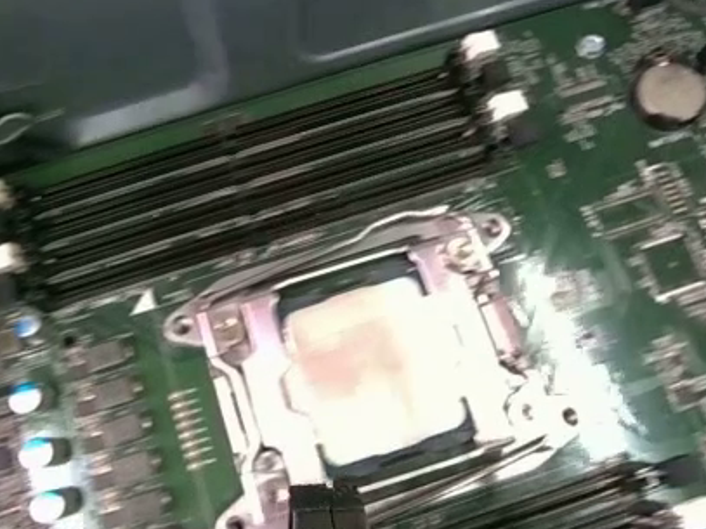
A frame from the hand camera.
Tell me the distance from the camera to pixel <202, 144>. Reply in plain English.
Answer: Along the camera's viewing axis, pixel <202, 144> is 20.4 centimeters out.
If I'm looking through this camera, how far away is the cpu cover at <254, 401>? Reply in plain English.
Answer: The depth at the cpu cover at <254, 401> is 18.5 centimeters.
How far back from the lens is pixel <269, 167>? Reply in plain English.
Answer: Pixel <269, 167> appears at a camera distance of 20.3 centimeters.
